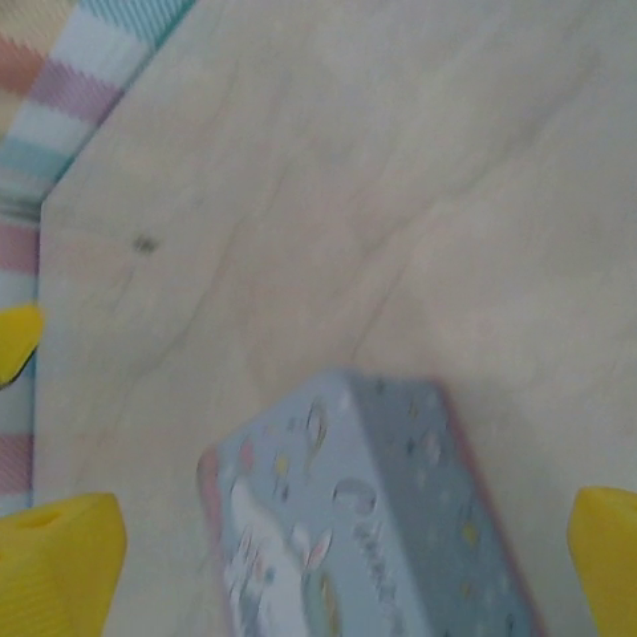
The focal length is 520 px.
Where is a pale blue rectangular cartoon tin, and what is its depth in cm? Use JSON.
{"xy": [352, 523], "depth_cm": 20.7}
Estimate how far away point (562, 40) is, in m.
0.25
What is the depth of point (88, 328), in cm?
63.0
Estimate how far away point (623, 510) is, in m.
0.08
